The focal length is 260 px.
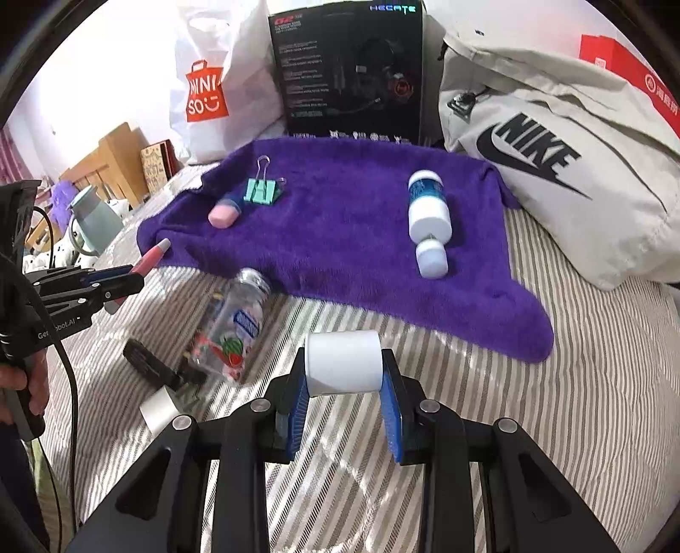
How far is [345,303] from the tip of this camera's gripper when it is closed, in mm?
66

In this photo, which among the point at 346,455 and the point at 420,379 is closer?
the point at 346,455

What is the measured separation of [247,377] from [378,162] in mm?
271

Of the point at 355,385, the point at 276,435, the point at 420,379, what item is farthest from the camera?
the point at 420,379

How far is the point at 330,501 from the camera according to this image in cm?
11.4

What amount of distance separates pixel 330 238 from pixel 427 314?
0.113 m

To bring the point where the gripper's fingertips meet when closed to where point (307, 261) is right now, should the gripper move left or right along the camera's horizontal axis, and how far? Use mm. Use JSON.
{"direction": "left", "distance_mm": 26}

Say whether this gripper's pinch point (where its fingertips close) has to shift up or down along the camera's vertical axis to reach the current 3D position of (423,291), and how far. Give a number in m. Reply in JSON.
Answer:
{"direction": "up", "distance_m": 0.035}

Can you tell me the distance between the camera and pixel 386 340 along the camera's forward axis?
0.174 m

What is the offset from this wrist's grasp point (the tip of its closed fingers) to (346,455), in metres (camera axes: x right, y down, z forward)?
(0.000, 0.061, 0.002)

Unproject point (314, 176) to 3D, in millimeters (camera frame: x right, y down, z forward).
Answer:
(-37, -138, 298)

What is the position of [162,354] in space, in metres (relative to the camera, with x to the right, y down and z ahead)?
(-0.156, 0.056, 0.179)

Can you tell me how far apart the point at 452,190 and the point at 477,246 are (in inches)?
3.47

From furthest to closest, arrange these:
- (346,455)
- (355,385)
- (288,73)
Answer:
(288,73), (346,455), (355,385)

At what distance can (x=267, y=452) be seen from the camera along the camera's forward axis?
0.061m

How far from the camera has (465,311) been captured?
0.147 m

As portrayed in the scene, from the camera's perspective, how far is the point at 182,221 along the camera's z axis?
0.800 feet

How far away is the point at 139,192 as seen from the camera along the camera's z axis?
63.8 centimetres

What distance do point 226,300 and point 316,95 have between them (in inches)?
12.68

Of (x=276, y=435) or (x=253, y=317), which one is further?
(x=253, y=317)

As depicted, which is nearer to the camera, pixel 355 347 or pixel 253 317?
pixel 355 347

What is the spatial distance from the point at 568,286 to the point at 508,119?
7.04 inches

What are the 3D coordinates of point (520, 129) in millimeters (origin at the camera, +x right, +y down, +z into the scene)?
(176, -161, 181)

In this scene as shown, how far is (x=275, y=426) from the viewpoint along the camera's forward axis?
0.227 ft

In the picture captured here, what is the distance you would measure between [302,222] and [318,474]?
214 mm

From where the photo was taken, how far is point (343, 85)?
27.9 cm

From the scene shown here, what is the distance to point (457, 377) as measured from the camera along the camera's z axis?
0.502 ft
